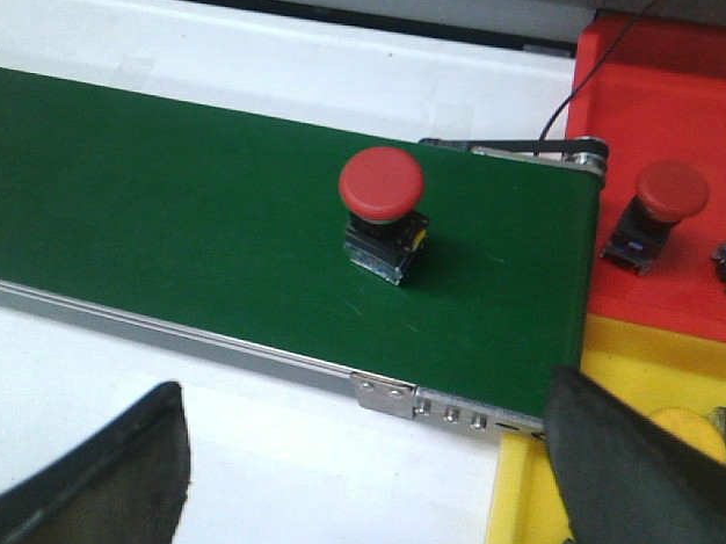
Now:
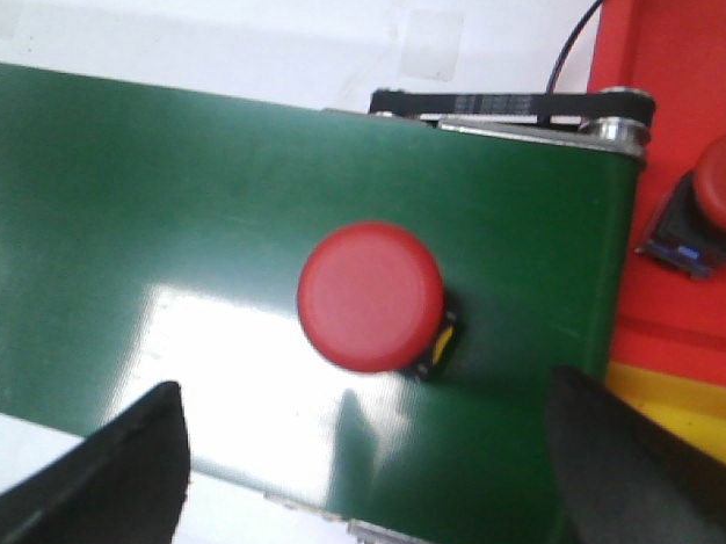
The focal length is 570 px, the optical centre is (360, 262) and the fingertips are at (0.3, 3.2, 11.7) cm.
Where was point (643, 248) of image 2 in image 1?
[605, 251]
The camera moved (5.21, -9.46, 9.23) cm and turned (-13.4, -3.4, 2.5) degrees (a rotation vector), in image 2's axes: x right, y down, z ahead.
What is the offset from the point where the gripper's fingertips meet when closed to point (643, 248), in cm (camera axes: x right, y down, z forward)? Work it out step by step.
Match in image 1: (605, 251)
Lens distortion: small
Without the rotation = (605, 251) rotated by (13.4, 3.4, -2.5) degrees = (652, 100)
Parallax in y = 100 - 248 = -148 px
Pixels from centre = 100 - 262 = -162 px
Depth = (focal length · move down - pixels from centre · move ahead) / parallax = (570 · (-9.46) - (-162) · 9.23) / (-148) = (-5392.2 - (-1495.26)) / (-148) = -3896.94 / (-148) = 26.3 cm
Right of the camera ≈ 12.9 cm
Down from the camera ≈ -0.6 cm
Offset = (right, down, depth) - fingertips = (12.9, -0.6, 26.3) - (0.3, 3.2, 11.7) = (12.6, -3.8, 14.6) cm
If I closed now, would that point be between the fingertips? no
